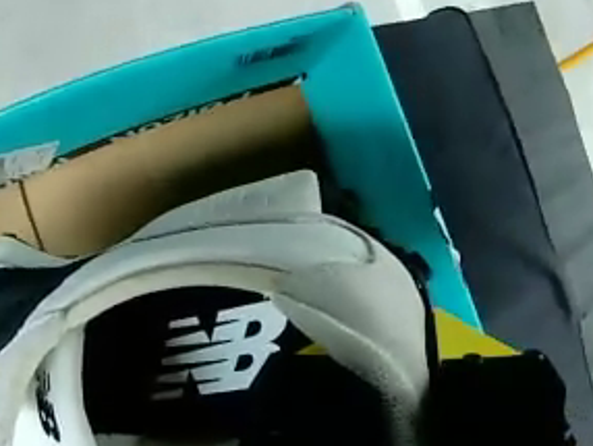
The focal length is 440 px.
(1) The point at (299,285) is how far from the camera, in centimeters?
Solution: Approximately 9.0 centimeters
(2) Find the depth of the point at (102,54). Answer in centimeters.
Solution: Approximately 103.4 centimeters
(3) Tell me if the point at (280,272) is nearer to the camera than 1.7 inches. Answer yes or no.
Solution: No
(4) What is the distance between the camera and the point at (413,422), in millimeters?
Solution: Approximately 83 millimeters
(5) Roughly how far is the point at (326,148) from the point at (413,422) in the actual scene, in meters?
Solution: Approximately 0.278 meters
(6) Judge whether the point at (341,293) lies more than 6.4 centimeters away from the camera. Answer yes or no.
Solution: Yes
